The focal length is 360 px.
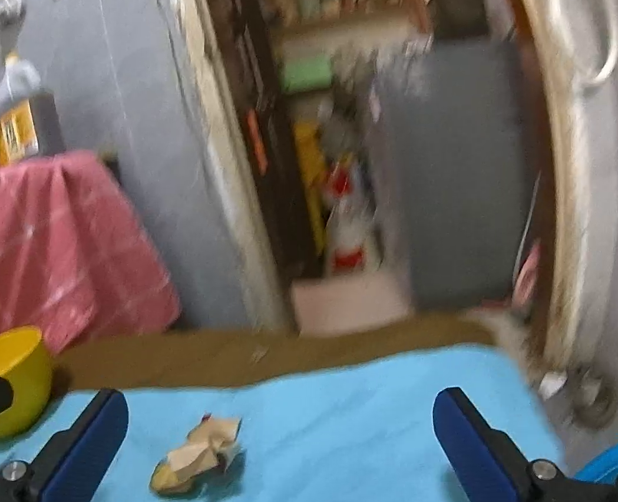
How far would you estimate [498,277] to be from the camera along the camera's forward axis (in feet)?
3.534

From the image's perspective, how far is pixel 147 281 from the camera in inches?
24.82

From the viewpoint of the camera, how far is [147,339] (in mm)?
327

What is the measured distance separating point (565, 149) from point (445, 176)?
0.412 meters

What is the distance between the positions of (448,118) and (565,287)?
0.545 meters

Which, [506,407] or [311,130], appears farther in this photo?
[311,130]

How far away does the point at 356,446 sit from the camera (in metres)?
0.165

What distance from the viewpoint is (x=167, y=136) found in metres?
0.652

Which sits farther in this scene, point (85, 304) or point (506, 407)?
point (85, 304)

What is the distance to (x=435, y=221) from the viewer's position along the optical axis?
1033 mm

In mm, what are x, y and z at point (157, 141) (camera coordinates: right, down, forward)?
(-296, -225, 655)

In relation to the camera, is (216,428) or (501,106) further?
(501,106)

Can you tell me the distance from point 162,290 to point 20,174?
1.156 ft

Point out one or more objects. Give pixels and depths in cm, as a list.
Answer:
- crumpled wrapper (198,456): 14.9 cm
- bowl (29,390): 22.4 cm

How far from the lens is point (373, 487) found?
135mm

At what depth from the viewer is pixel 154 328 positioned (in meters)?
0.640

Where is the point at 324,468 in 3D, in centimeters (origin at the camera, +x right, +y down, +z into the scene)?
(1.0, 11.0, 16.0)

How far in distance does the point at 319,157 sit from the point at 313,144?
0.063 m
